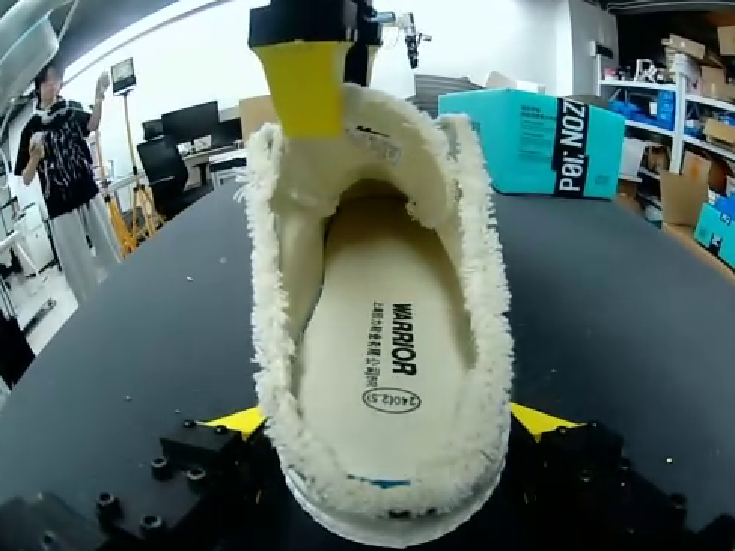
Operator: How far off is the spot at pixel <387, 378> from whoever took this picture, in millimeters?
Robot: 94 mm
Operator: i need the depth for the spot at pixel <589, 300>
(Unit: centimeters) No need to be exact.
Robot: 17 cm
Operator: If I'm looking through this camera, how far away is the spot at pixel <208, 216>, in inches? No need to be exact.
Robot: 15 in
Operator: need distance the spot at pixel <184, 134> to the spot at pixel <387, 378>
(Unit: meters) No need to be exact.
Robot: 3.38 m
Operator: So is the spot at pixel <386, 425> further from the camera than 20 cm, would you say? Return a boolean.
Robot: false
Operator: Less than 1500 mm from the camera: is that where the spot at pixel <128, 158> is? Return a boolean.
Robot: false
